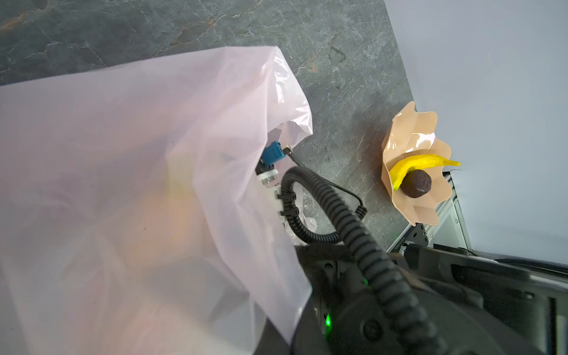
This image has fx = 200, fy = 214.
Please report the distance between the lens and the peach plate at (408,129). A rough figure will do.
About 47 centimeters.
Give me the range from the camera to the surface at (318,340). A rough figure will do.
About 6 centimeters.
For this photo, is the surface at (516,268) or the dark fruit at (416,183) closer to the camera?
The surface at (516,268).
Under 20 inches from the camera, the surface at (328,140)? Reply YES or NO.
YES.
